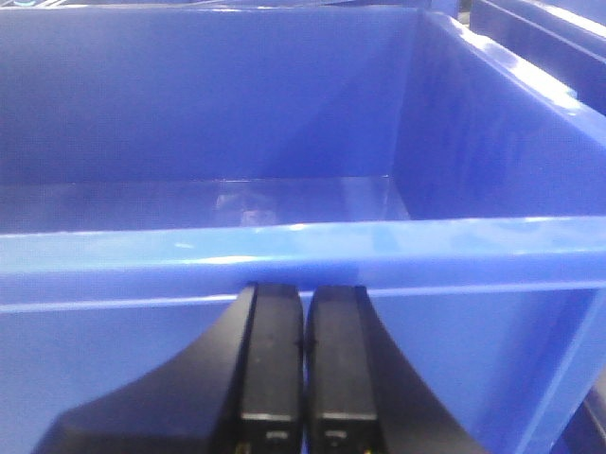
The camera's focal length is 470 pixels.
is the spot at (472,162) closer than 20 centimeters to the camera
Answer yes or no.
no
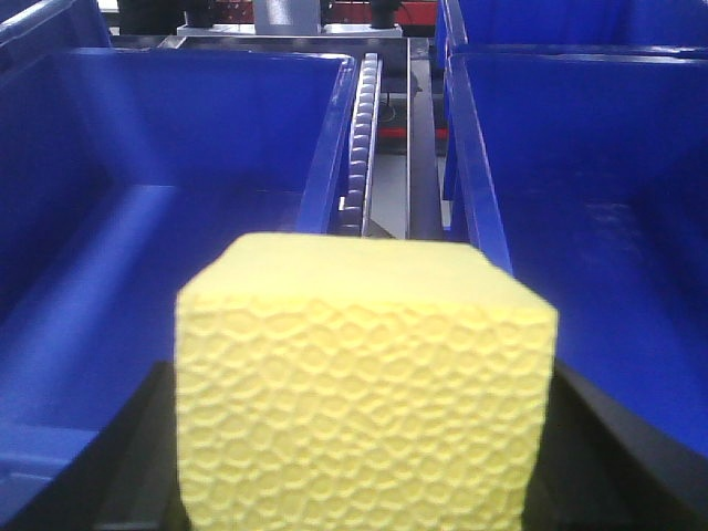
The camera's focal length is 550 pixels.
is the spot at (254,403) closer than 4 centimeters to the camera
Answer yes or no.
no
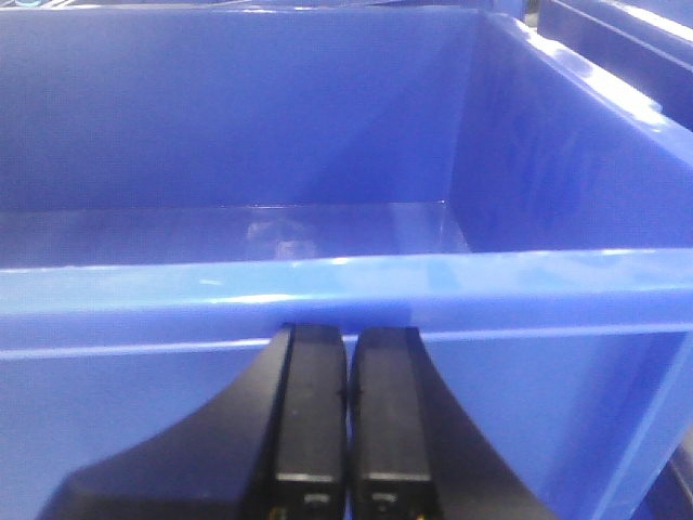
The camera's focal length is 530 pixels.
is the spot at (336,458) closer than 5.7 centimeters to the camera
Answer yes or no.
no
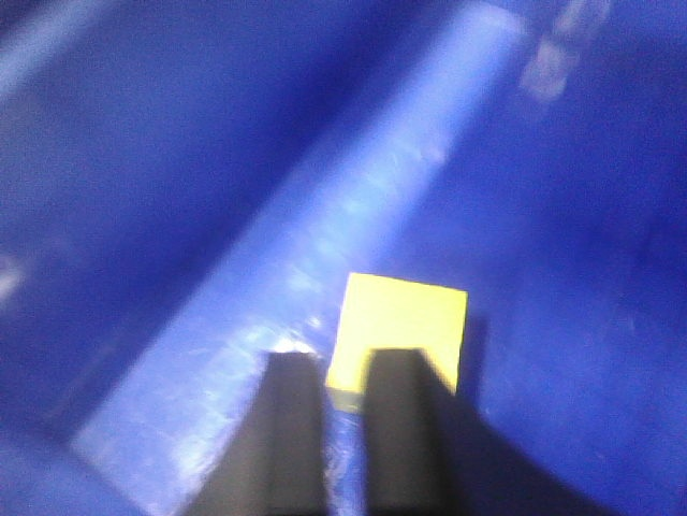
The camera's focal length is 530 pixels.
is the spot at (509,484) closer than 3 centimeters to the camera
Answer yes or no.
no
